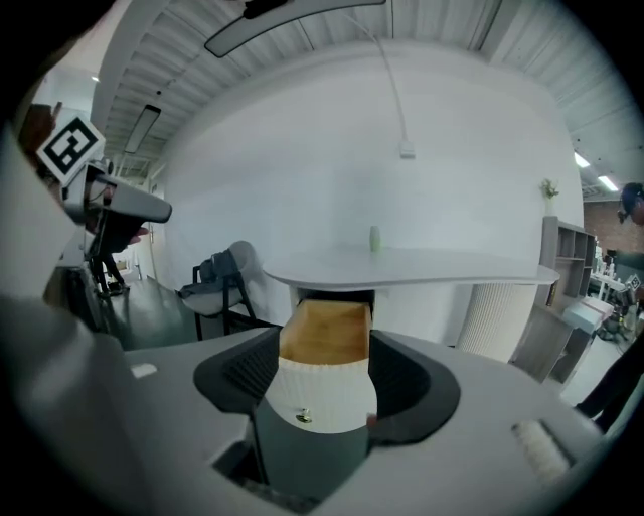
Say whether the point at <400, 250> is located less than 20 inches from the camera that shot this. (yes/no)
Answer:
no
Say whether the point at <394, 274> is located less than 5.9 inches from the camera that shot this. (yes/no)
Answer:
no
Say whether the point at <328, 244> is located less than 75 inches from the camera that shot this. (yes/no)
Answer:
yes
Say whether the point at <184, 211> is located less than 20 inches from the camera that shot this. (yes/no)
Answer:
no
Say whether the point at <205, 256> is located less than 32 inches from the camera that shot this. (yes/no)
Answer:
no
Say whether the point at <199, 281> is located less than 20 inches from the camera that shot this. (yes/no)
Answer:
no
